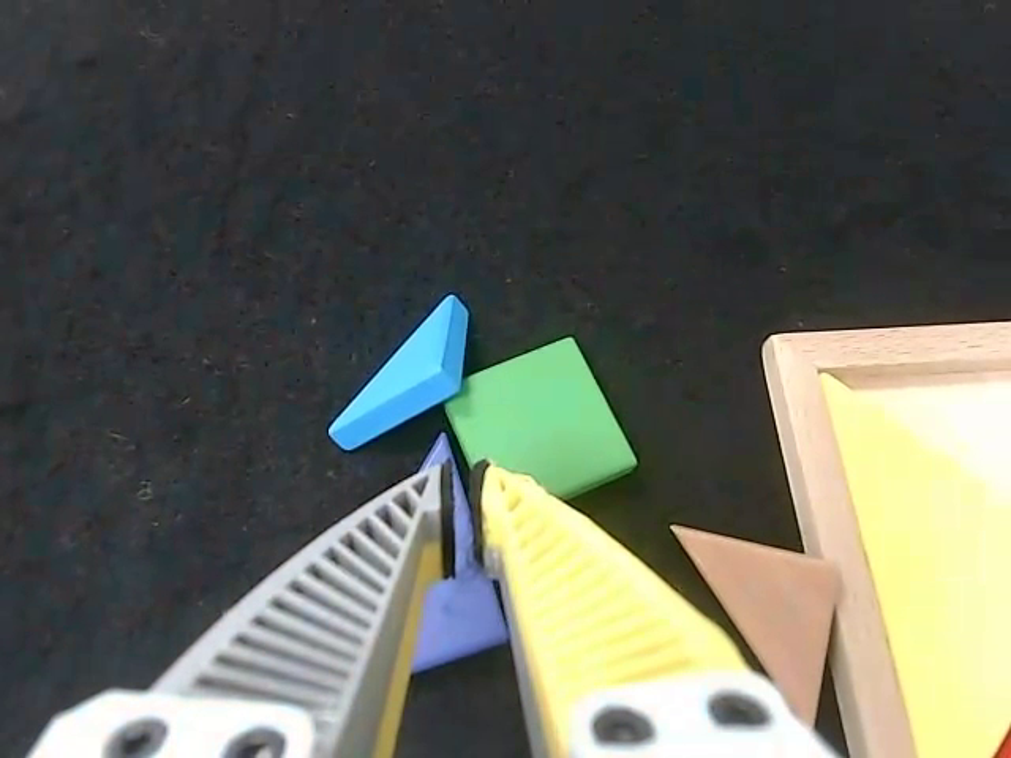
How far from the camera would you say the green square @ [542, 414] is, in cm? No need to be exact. approximately 17 cm
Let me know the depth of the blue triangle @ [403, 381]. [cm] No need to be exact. approximately 16 cm
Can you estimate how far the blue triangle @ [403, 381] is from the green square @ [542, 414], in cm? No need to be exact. approximately 3 cm
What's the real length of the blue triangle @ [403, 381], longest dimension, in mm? approximately 39 mm
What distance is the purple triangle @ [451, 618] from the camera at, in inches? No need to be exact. approximately 6 in
